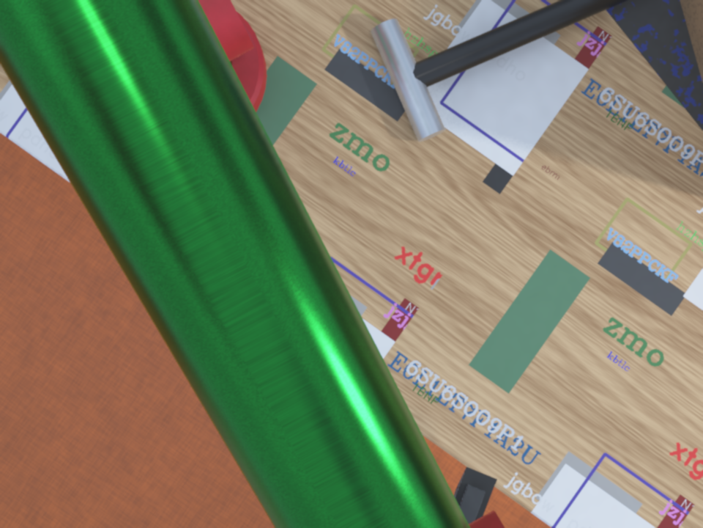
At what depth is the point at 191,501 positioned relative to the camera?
5.511 feet

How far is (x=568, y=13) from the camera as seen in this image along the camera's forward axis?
82.4cm

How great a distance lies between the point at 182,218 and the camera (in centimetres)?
33.0

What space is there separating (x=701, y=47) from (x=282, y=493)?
0.646 meters

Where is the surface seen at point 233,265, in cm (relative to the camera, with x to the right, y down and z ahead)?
(-4.3, 0.0, 33.7)

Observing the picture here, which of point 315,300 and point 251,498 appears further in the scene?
point 251,498

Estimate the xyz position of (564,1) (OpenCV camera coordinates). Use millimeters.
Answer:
(192, -237, 826)

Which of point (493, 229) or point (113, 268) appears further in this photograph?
point (113, 268)

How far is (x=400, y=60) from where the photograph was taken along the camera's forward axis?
821 mm

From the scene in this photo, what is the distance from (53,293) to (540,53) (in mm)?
1139

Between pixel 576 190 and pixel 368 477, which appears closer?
pixel 368 477

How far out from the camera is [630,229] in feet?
2.771

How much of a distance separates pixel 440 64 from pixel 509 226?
16.0 cm

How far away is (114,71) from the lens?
0.314m

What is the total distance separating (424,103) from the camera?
0.820 meters

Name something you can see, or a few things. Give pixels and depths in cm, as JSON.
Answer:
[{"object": "hammer", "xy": [466, 55], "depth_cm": 82.2}]

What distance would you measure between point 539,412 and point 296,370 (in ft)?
1.758

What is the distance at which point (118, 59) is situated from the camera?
0.314 meters
